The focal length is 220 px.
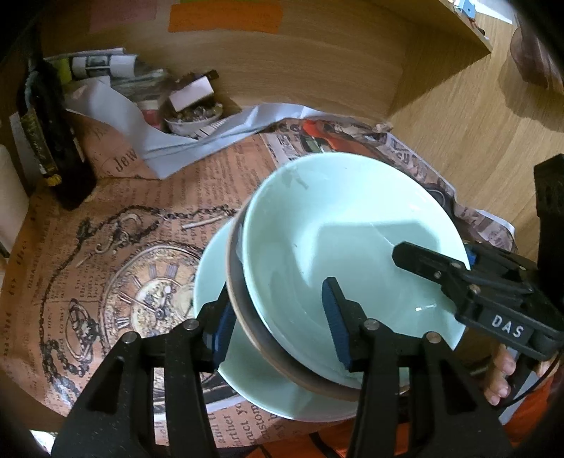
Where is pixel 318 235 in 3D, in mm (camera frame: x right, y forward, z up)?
(27, 151, -6)

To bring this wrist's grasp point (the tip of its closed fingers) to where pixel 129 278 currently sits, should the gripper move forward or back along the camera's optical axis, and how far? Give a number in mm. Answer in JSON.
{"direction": "forward", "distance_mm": 22}

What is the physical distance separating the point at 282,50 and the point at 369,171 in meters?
0.340

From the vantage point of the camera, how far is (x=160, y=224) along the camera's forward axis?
19.8 centimetres

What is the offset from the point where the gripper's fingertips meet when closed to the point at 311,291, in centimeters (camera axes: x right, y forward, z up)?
(2.0, 0.2, -0.6)

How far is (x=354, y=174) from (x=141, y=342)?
158 mm

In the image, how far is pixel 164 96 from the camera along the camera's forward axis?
0.834 ft

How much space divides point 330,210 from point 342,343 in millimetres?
99

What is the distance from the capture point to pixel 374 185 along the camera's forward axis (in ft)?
0.480

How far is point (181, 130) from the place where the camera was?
0.295m

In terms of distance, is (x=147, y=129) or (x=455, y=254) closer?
(x=455, y=254)

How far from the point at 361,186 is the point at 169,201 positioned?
0.199m

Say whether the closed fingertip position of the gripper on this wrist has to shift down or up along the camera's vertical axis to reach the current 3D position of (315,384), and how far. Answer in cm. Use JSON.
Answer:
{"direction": "down", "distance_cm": 3.2}

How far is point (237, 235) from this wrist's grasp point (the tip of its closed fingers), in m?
0.046

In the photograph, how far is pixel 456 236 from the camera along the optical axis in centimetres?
11.3

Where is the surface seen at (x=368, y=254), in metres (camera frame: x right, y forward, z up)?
(0.066, 0.151, -0.020)

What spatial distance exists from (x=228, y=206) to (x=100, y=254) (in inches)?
5.98

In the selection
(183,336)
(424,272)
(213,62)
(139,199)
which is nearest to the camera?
(183,336)

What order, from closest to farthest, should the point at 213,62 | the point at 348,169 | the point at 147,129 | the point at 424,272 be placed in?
the point at 424,272, the point at 348,169, the point at 147,129, the point at 213,62

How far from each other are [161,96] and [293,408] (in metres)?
0.388

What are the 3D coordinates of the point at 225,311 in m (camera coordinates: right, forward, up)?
(-0.024, 0.086, -0.036)

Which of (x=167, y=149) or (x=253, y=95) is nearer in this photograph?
(x=167, y=149)

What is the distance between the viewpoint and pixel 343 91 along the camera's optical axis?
396 millimetres

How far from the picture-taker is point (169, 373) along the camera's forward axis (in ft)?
0.163

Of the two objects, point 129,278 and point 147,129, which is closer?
point 129,278

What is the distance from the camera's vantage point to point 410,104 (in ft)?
1.212

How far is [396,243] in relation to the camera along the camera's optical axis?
5.92 inches
